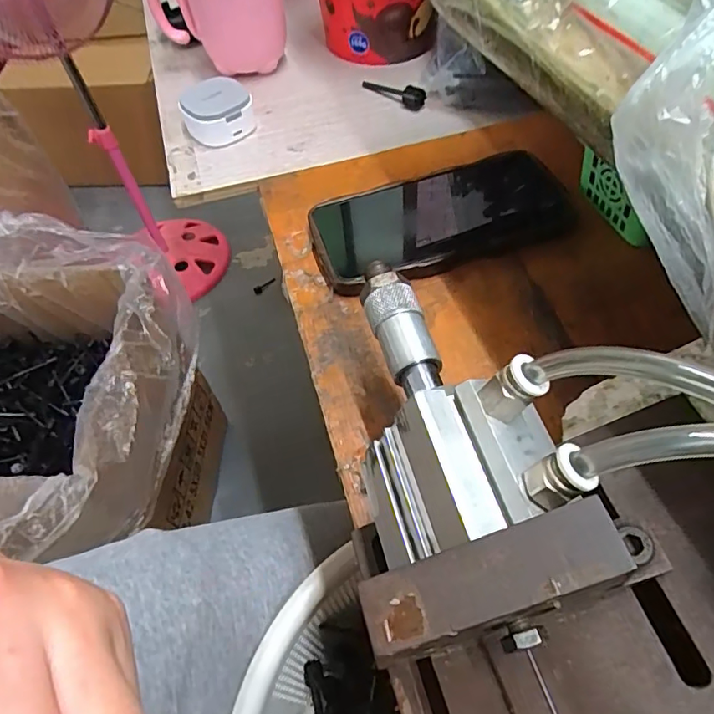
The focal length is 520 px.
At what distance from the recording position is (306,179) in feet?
1.276

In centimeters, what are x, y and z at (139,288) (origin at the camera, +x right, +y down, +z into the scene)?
(-28.7, -9.0, 68.6)

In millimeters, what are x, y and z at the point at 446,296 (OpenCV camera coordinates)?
(55, -37, 318)

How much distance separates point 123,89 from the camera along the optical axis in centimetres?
134.1

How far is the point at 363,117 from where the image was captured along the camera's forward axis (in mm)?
430

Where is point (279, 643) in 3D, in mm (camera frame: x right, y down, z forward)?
(-57, 210, 382)

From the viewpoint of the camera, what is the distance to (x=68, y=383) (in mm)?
790

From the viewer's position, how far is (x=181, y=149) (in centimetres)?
42.2

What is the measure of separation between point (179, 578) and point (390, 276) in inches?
11.10

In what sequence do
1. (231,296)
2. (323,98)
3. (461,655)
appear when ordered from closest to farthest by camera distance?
(461,655), (323,98), (231,296)

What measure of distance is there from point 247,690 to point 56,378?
0.608m

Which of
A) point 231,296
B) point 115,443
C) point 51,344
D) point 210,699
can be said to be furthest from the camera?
point 231,296

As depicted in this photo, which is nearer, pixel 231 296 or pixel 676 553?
pixel 676 553

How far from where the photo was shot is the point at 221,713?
0.350 meters

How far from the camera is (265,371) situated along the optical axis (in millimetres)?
1150

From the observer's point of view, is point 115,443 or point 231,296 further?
point 231,296

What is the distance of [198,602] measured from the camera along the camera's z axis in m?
0.368

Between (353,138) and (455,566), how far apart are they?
1.187 ft

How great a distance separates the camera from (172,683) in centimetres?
33.4

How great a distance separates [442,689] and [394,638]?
7.3 cm

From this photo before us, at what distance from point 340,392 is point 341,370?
0.014 meters

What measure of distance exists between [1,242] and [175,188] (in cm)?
46.4

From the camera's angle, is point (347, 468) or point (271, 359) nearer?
point (347, 468)
